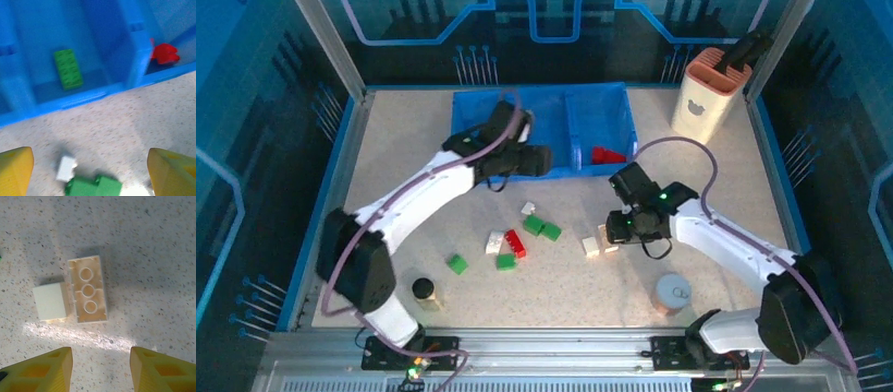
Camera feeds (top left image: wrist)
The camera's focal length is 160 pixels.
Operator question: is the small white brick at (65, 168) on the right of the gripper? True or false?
false

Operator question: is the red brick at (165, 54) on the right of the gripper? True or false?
true

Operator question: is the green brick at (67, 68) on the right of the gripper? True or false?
false

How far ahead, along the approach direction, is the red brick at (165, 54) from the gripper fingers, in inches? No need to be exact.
Approximately 8 inches.

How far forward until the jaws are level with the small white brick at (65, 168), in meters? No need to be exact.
0.09 meters along the approach axis.

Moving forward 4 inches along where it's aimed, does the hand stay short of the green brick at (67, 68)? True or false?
true

